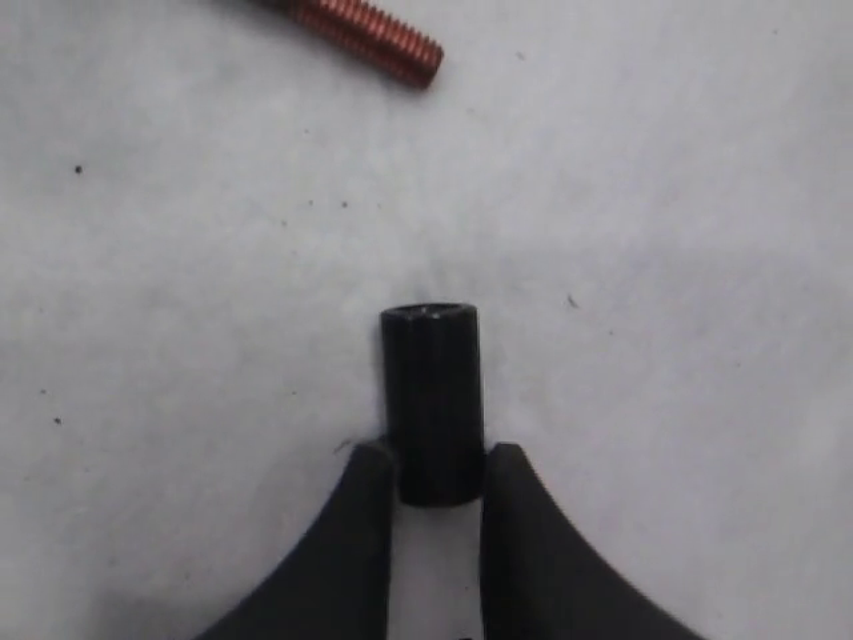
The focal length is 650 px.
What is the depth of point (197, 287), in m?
0.12
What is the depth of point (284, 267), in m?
0.12
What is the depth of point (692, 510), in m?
0.14
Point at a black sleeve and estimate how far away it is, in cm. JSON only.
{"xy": [429, 392], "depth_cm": 11.2}
